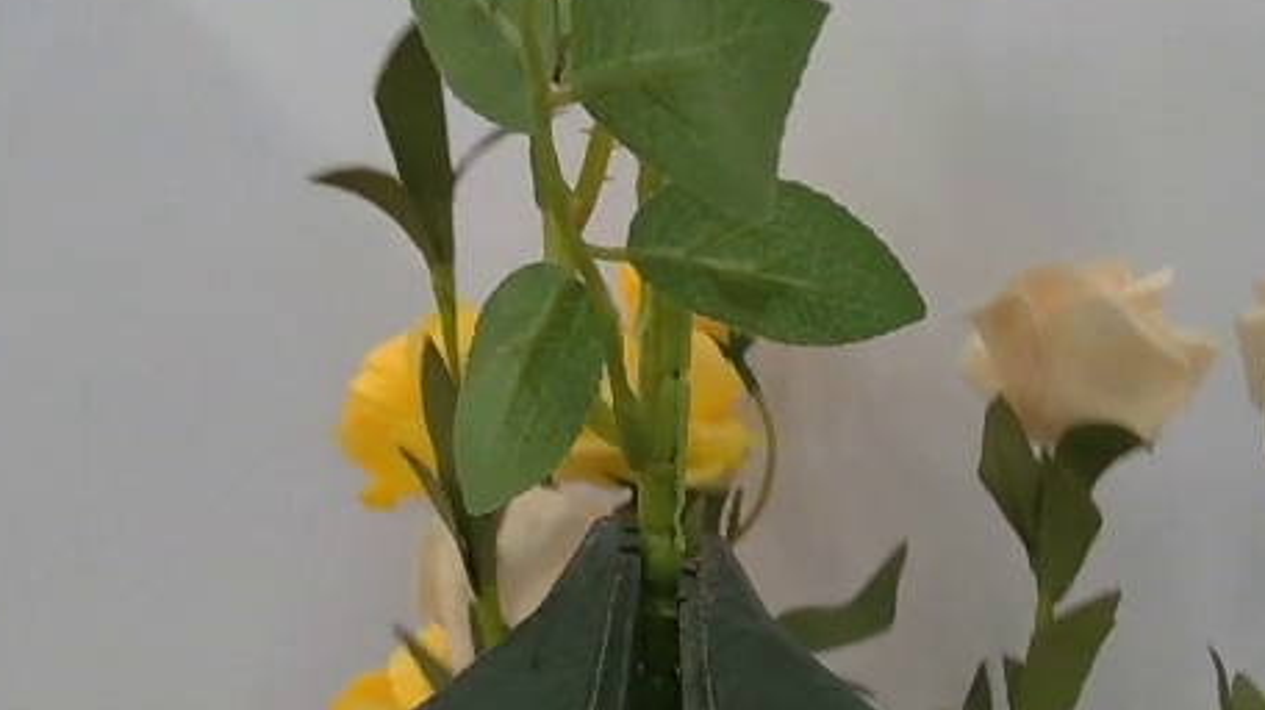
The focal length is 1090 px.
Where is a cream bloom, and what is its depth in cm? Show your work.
Location: (1072, 342)
Edge pixels: (1088, 267), (1088, 422)
Size in pixels = 422 − 267 = 155 px
True size ≈ 2.9 cm
Distance = focal length × true size / size in pixels = 1090 × 2.9 / 155 = 20.4 cm
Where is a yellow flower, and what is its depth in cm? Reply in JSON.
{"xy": [381, 422], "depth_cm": 24.8}
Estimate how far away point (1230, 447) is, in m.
0.294
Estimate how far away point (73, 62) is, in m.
0.464
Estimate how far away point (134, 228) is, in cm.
45.7
